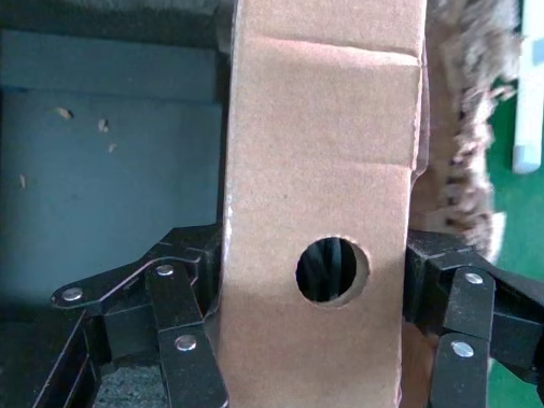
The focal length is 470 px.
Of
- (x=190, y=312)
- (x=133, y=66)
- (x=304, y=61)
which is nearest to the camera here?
(x=190, y=312)

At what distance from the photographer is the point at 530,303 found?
0.106m

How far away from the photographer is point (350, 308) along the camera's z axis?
131mm

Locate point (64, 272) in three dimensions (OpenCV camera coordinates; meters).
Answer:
(-0.158, 0.053, 0.360)

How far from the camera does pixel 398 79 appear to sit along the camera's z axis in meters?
0.128

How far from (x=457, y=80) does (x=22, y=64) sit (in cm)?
29.2

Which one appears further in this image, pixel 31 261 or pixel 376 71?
pixel 31 261

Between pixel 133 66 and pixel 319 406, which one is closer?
pixel 319 406

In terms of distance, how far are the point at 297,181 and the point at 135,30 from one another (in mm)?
234

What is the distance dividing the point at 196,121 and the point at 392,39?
25.2cm

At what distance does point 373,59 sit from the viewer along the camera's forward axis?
0.418 feet

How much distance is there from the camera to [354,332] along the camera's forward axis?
0.132m

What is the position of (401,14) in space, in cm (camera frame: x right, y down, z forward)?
(3.5, -5.2, 12.7)

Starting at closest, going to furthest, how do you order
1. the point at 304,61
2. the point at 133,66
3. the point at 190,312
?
1. the point at 190,312
2. the point at 304,61
3. the point at 133,66

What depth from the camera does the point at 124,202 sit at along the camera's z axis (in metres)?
0.361

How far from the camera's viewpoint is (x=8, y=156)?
344mm

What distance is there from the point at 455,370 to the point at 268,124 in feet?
0.246

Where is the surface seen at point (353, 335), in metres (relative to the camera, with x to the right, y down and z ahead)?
(0.023, 0.037, 0.132)

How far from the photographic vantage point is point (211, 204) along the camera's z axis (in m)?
0.374

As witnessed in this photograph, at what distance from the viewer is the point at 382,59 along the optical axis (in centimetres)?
12.8

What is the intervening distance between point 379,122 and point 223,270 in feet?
0.194

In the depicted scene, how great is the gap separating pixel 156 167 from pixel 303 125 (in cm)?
25.3

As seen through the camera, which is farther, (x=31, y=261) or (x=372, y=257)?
(x=31, y=261)
